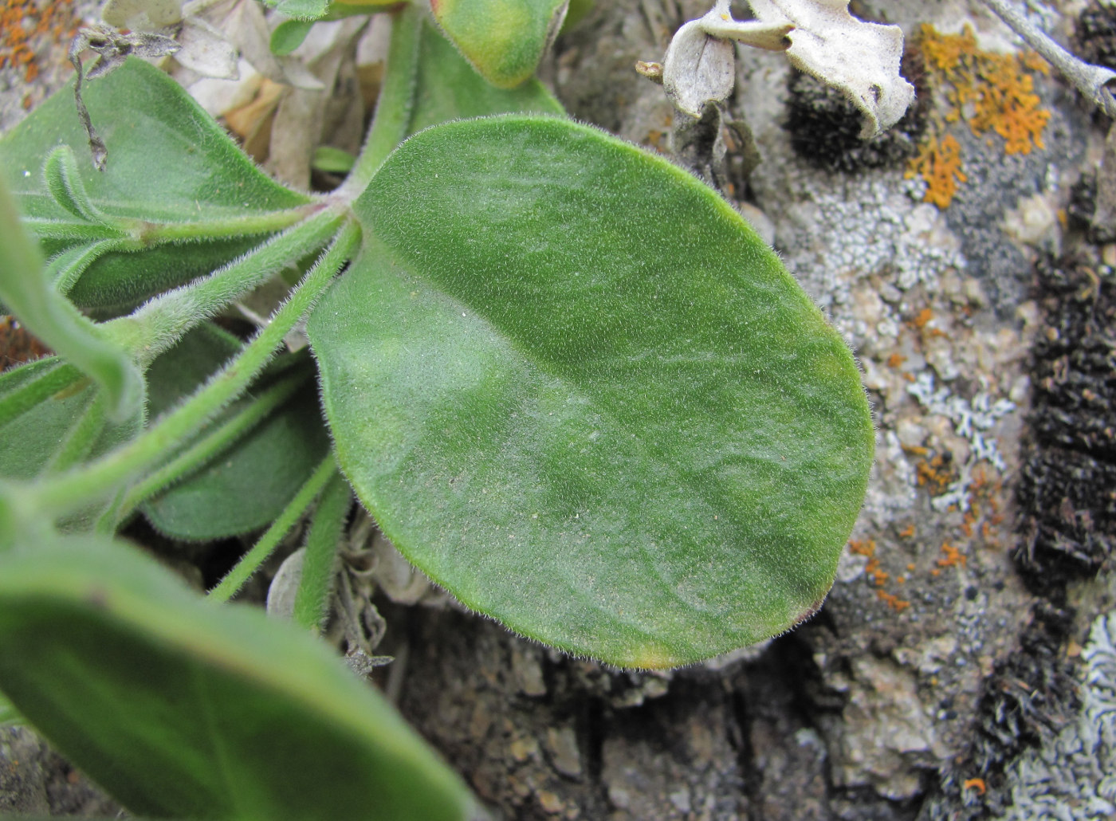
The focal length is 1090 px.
**Question:** Tell me the distance from the viewpoint to the green leaf located at 591,394. Report lengths in millimeters.
**Answer:** Depth: 94 millimeters.

**Question:** How far is the hairy plant stem located at 215,290 from pixel 501,40 (millimeters)?
**Answer:** Best guess: 35 millimeters.

**Question:** Checking: how far is the hairy plant stem located at 215,290 from my camera right now (millimeters)?
**Answer:** 98 millimeters.

**Question:** I'd like the distance from the camera to the green stem located at 191,410. Report lengths in millimeters.
**Answer:** About 80 millimeters from the camera.

**Question:** Find the distance between pixel 501,40 and the camera. Report lengths in millimeters.
**Answer:** 101 millimeters or so.

**Question:** Judge whether pixel 147,201 lies more than 200 millimeters away from the camera. Yes or no?
**Answer:** No.

**Question:** What is the distance between the green leaf located at 591,394 and the green stem located at 191,410, measured point to point (millimeters)?
**Answer:** 33 millimeters or so.

